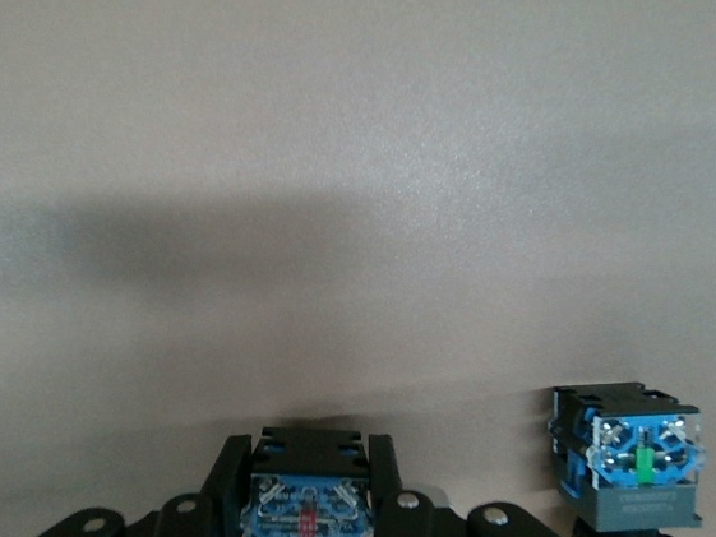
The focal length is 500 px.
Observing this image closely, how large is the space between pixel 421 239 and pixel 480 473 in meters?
0.088

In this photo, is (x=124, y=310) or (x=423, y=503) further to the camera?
(x=124, y=310)

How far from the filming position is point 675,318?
17.7cm

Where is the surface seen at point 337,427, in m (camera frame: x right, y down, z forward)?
(-0.007, 0.056, 0.170)

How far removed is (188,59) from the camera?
15.4 centimetres

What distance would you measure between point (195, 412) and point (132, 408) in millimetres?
22

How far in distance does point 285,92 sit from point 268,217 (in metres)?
0.040

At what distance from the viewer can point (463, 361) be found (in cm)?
17.2

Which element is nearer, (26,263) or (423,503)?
(423,503)

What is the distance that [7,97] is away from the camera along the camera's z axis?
15.0 cm

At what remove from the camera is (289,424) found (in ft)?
0.553

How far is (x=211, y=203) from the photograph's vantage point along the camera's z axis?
15.9cm

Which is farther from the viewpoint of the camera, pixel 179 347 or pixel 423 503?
pixel 179 347

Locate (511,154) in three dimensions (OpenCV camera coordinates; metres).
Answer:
(0.050, -0.038, 0.166)

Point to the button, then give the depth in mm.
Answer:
[305, 519], 136 mm

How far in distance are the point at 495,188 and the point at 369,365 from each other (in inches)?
2.88

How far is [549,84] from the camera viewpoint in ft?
0.540

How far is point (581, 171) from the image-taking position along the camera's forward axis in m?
0.169
